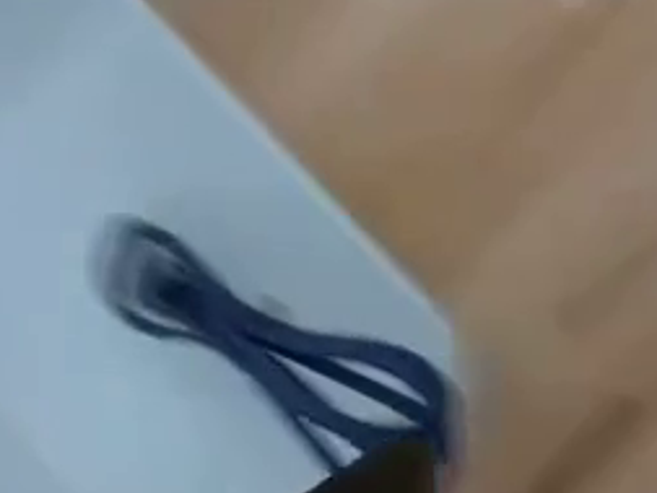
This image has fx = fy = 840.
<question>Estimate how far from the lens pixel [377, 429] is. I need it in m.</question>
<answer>0.233 meters</answer>
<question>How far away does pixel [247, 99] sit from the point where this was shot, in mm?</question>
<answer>268 millimeters</answer>
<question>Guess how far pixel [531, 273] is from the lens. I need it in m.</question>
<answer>0.230 meters</answer>
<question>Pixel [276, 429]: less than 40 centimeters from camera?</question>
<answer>yes</answer>
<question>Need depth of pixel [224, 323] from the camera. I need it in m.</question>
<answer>0.256 meters</answer>
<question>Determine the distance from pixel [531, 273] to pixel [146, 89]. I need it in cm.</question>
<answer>13.2 centimeters</answer>
